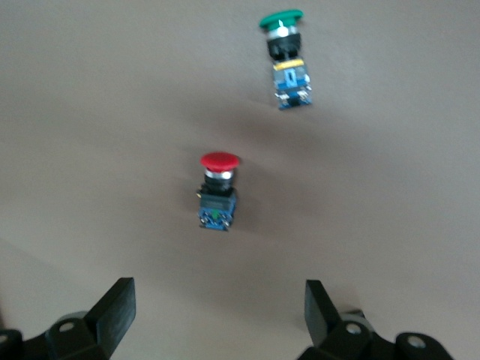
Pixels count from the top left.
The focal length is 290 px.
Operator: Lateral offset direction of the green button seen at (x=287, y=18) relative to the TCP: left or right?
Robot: right
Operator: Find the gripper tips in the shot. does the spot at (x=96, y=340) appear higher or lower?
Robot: lower
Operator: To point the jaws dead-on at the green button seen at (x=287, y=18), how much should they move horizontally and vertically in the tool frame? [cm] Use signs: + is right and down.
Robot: [4.9, -18.4]
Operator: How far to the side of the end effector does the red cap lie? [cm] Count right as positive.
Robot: -1.4
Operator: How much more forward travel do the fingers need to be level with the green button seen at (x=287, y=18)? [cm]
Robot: 9.6
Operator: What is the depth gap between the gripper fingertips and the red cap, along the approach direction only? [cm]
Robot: 13.3
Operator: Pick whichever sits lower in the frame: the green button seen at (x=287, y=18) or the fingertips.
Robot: the fingertips
